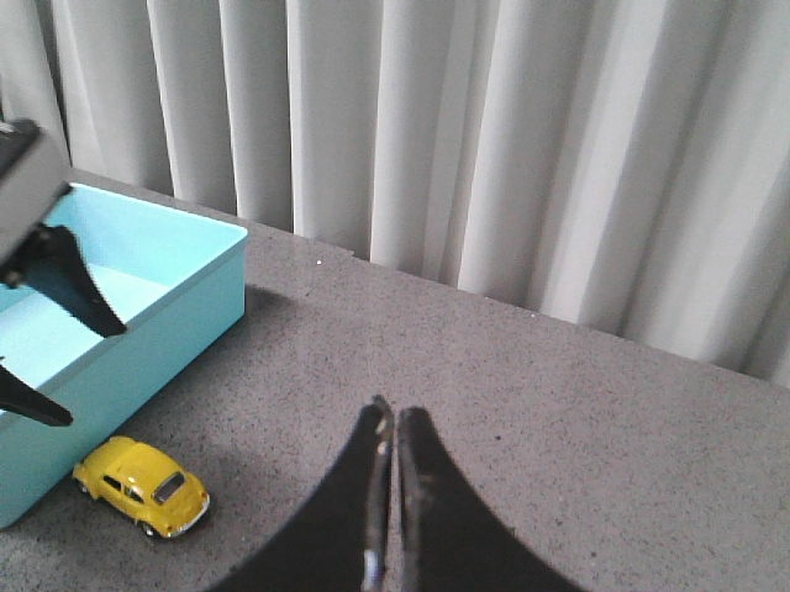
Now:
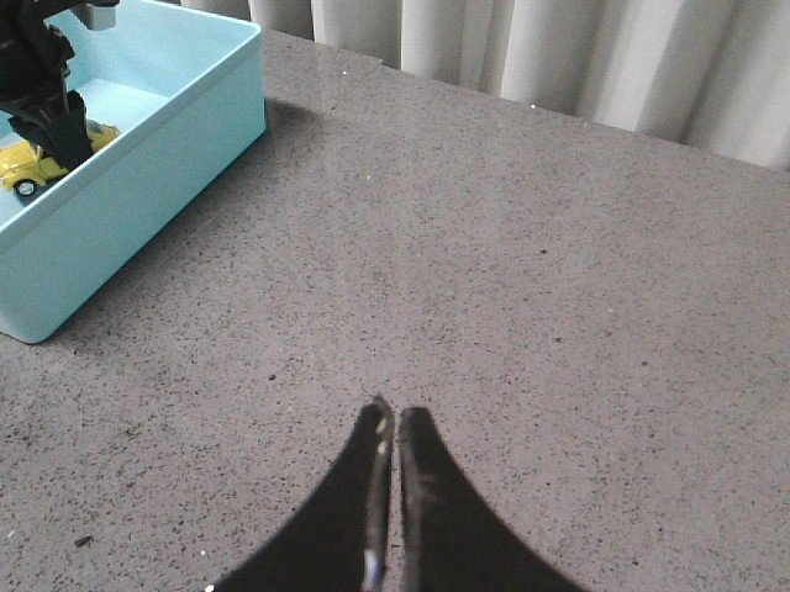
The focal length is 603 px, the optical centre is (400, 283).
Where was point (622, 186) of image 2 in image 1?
[567, 375]
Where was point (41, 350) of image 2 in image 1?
[4, 537]
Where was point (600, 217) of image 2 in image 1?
[549, 405]
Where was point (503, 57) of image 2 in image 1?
[459, 256]
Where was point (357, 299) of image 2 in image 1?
hidden
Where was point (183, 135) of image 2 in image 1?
[168, 324]
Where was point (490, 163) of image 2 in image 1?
[449, 350]
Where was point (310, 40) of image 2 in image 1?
[289, 232]
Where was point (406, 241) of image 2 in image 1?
hidden
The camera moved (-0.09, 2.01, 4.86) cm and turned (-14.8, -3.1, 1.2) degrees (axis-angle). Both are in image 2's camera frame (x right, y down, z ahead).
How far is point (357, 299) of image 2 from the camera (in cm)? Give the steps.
Match in image 1: hidden, so can't triangulate
Estimated depth ≈ 46.3 cm
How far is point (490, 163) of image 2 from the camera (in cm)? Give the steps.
Match in image 1: (449, 350)
Lens distortion: small
With the camera's turn undone = (449, 350) rotated by (14.8, 3.1, -1.2) degrees = (482, 192)
Disparity in y = 192 - 163 = 29 px
Pixels from centre = 192 - 283 = -91 px
Depth = (focal length × move down - pixels from centre × move ahead) / disparity = (603 × 2.01 - (-91) × 4.86) / 29 = (1212.03 - (-442.26)) / 29 = 1654.29 / 29 = 57.0 cm
